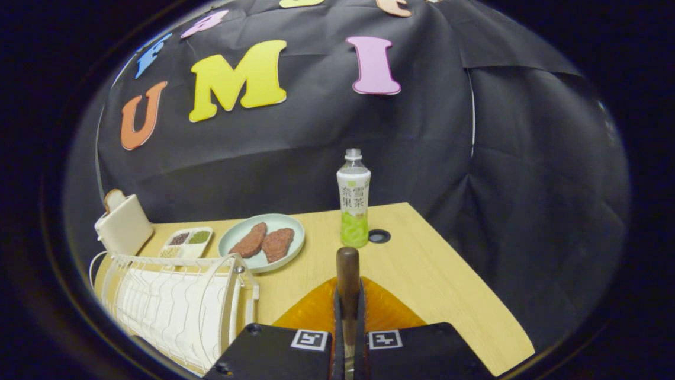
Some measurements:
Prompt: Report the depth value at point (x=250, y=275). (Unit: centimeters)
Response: 26 centimeters

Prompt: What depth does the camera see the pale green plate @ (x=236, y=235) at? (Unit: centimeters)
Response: 41 centimeters

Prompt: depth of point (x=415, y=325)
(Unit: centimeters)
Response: 6 centimeters

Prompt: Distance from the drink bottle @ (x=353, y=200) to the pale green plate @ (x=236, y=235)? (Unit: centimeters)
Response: 31 centimeters

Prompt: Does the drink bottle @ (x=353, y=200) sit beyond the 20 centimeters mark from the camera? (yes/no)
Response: Yes

